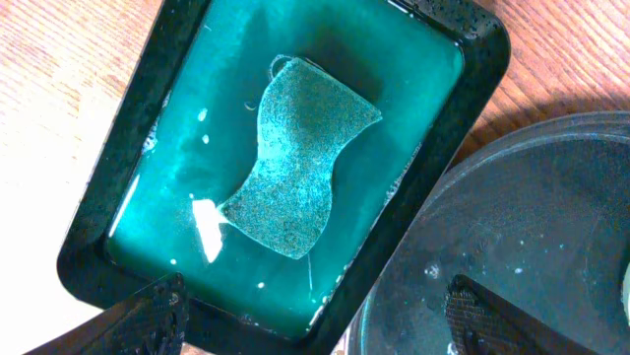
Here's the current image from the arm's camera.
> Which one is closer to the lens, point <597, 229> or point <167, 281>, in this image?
Point <167, 281>.
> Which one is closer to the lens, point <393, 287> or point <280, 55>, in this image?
Point <280, 55>.
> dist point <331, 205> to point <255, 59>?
12 cm.
